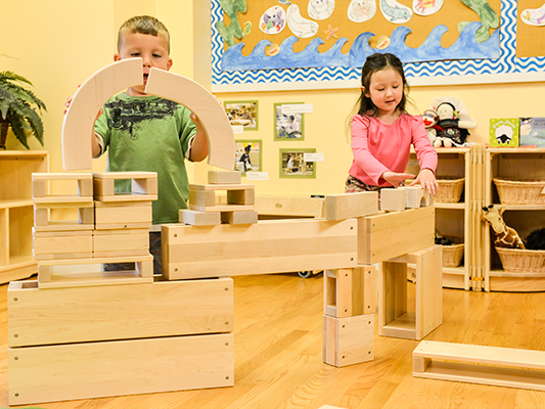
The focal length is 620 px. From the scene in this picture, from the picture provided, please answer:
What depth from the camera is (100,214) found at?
1.88 metres

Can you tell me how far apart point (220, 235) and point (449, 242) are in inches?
91.6

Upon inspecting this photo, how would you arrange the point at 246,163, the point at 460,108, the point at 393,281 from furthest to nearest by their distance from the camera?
the point at 246,163
the point at 460,108
the point at 393,281

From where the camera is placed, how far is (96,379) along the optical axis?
192 centimetres

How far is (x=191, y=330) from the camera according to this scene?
200cm

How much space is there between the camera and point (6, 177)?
4325 mm

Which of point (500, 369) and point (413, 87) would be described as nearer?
point (500, 369)

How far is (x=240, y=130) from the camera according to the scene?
4.75 meters

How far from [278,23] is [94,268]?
9.66 feet

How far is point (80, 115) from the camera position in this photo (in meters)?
1.86

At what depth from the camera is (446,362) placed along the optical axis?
7.65 ft

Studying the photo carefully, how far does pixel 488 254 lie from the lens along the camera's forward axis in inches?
149

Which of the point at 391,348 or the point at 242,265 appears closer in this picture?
the point at 242,265

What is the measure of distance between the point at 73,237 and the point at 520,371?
1.60 m

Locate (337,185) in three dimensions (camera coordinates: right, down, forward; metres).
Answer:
(0.47, -0.14, 4.51)

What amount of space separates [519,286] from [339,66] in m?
1.91

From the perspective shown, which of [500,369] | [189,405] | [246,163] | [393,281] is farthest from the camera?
[246,163]

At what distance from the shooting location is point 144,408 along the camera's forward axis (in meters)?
1.86

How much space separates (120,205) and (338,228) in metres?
0.78

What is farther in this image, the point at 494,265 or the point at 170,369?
the point at 494,265

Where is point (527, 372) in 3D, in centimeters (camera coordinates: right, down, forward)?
(89, 59, 220)

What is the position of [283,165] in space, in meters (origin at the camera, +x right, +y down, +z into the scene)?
(0.08, -0.29, 4.64)

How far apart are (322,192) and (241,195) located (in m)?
2.52
